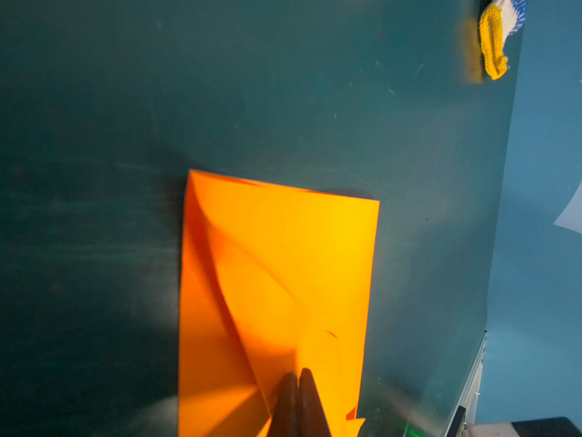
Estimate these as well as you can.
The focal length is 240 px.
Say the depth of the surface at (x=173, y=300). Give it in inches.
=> 2.4 inches
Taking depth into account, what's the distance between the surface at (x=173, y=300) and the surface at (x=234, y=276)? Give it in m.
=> 0.016 meters
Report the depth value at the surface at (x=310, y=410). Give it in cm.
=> 6.8 centimeters
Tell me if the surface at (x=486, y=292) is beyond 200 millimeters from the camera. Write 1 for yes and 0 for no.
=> 1
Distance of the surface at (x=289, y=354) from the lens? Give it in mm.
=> 87 millimeters
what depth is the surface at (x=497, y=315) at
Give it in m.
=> 0.481 meters
